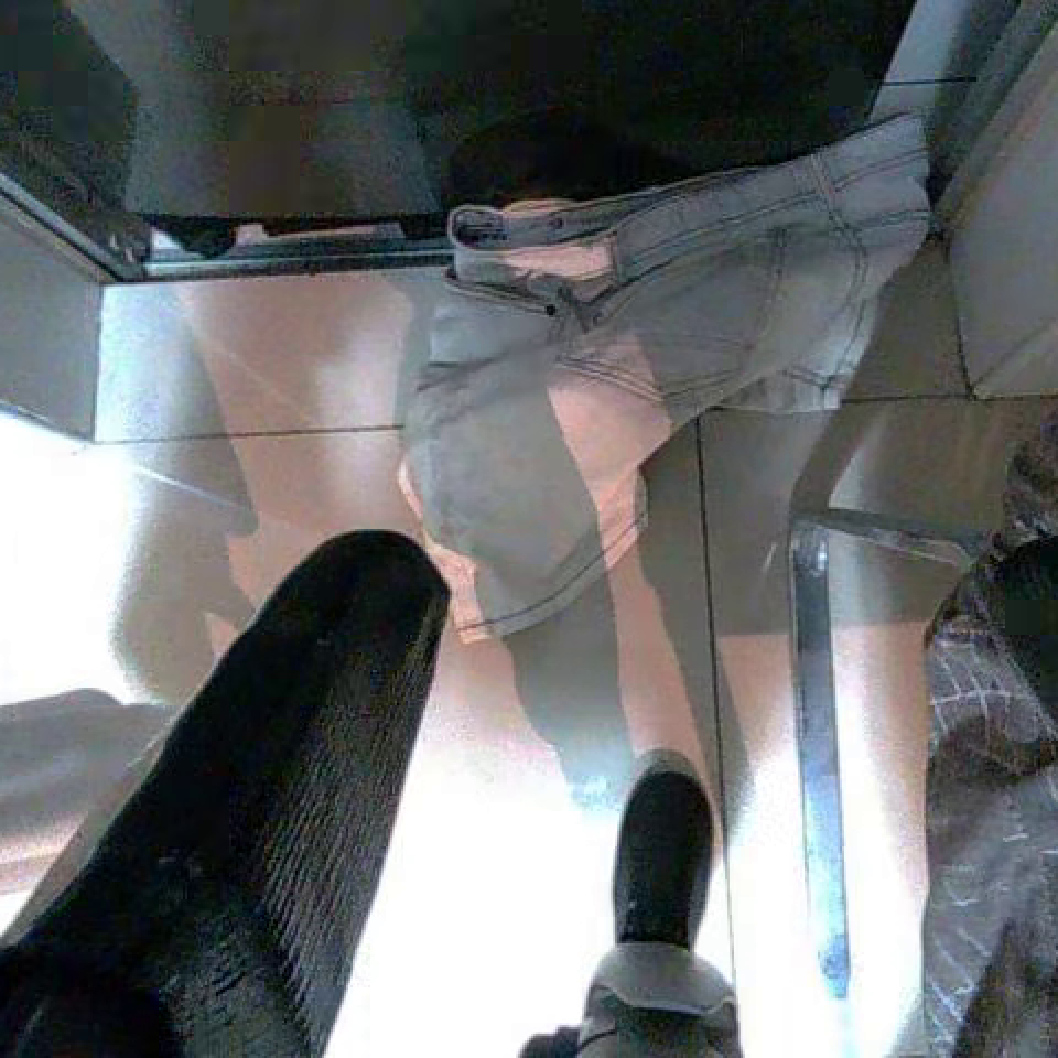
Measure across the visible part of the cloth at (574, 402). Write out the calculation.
Physical size ≈ 33.2 cm
Edge pixels: (405, 437), (867, 342)
Apparent size = √((867 - 405)² + (437 - 342)²) = 472 px
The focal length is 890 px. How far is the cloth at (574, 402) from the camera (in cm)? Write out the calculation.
Distance from the camera = focal length × physical size / apparent size = 890 × 33.2 / 472 = 62.6 cm
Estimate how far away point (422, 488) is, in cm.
60.5
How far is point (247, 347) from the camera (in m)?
0.68
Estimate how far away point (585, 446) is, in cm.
56.9
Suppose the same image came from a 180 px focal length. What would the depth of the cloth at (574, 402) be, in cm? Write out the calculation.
Distance from the camera = focal length × physical size / apparent size = 180 × 33.2 / 472 = 12.7 cm
